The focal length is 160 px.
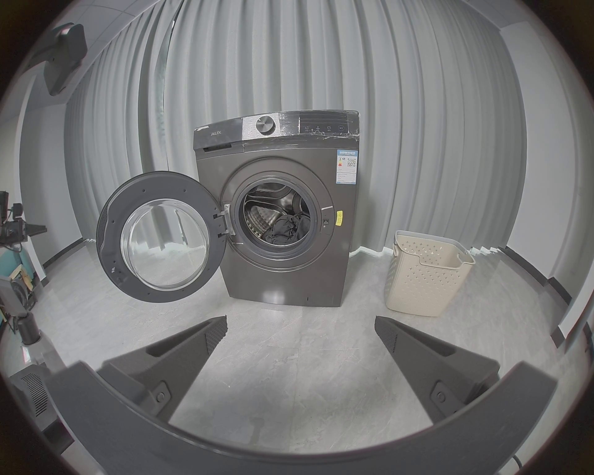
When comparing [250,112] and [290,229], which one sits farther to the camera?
[250,112]

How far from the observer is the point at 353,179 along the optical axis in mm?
496

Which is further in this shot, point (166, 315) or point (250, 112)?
point (250, 112)

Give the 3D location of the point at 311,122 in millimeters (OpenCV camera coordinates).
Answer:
(45, -354, 431)

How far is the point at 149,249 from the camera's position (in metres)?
1.280

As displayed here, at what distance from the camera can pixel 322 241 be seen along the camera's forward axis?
0.611 metres

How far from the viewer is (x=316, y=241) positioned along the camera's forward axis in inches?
24.24

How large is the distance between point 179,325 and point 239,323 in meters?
0.330

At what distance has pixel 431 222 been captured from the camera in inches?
42.72

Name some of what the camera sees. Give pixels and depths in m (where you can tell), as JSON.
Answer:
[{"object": "washing machine", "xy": [278, 211]}, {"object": "basket", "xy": [426, 272], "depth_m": 0.567}, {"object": "dark clothes", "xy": [286, 228], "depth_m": 0.720}]

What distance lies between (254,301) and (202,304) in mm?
307

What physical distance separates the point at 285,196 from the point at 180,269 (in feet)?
3.287

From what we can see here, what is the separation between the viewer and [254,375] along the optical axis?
0.474 meters

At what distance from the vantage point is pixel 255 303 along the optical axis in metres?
0.815

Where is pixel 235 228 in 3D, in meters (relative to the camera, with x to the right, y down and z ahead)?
(-0.253, -0.038, 0.632)

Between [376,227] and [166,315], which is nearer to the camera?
[166,315]

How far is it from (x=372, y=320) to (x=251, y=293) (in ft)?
2.030

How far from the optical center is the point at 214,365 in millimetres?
491
